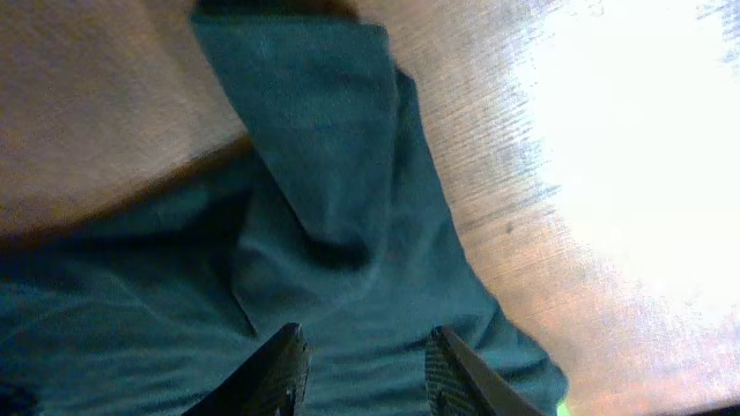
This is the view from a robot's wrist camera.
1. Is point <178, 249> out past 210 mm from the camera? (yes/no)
no
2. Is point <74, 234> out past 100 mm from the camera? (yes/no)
yes
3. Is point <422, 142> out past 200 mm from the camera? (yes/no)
no
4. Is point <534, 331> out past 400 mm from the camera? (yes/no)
no
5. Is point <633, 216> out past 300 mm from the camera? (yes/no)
no
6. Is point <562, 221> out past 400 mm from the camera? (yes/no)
no
